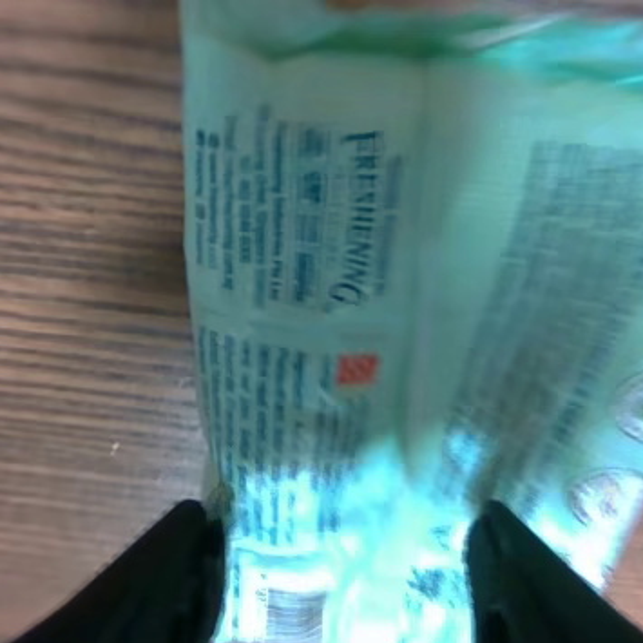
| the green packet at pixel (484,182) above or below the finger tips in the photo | Above. |
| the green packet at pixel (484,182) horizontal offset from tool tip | 0.8 inches right. |
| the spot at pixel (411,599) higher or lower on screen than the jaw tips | Lower. |
